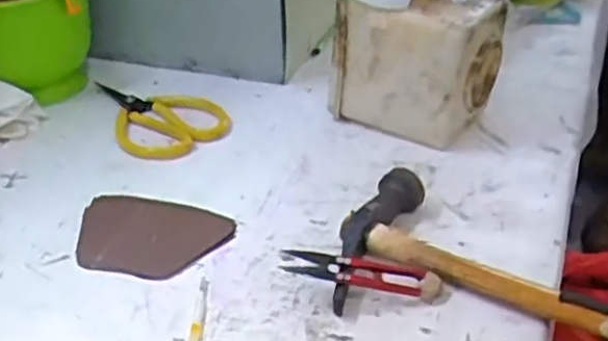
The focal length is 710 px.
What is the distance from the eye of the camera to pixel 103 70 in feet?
2.498

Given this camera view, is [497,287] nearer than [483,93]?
Yes

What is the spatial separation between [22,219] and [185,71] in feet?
0.855

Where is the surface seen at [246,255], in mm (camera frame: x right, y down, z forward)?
(-41, 60, 504)

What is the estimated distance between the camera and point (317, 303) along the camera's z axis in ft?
1.513

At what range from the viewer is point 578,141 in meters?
0.611

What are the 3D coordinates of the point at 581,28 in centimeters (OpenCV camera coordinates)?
(31.0, -15.9, 79.7)

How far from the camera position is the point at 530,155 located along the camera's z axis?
595 millimetres

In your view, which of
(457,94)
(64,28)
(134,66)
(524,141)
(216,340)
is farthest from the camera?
(134,66)

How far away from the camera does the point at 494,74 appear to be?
621 mm

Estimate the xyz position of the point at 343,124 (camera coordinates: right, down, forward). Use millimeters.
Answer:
(35, -42, 639)

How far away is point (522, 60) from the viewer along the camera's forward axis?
2.352 feet

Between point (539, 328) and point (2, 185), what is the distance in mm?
434

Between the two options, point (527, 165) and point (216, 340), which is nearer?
point (216, 340)

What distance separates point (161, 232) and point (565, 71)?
453 mm

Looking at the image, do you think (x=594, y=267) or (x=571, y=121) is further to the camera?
(x=594, y=267)

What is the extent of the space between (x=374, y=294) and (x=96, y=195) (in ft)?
0.809

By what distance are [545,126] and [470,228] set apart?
0.165 m

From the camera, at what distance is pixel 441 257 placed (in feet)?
1.541

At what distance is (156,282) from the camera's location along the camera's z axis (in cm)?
48.2

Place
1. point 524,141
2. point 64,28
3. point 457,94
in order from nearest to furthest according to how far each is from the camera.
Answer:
point 457,94 → point 524,141 → point 64,28

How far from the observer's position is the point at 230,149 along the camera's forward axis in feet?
2.037

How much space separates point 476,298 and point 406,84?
0.205 meters
